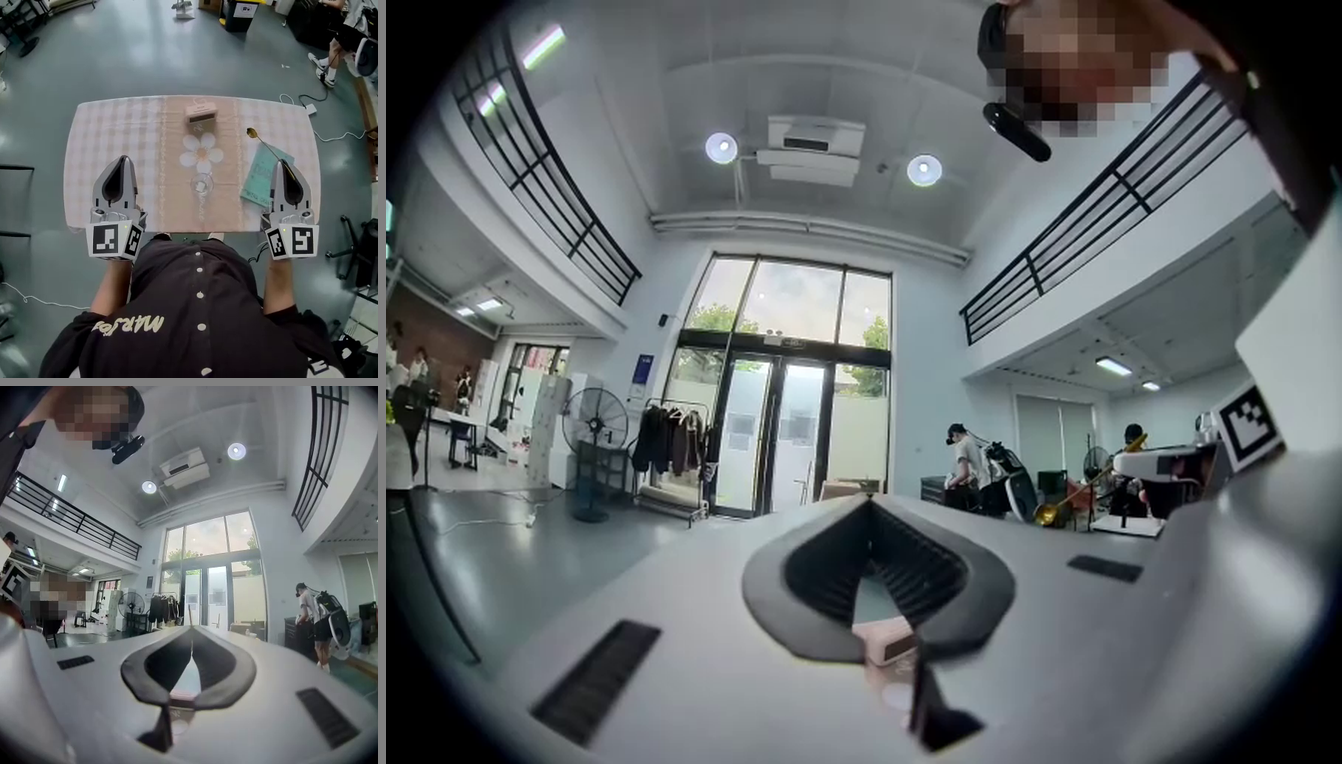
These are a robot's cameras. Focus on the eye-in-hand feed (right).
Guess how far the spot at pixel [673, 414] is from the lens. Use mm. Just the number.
2406

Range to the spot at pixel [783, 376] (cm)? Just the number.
324.7

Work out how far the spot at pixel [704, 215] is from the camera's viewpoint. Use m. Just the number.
2.916

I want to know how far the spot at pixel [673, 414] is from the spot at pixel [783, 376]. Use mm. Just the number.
1596

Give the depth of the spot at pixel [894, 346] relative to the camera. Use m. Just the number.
3.491

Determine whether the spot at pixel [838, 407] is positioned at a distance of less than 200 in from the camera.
Yes

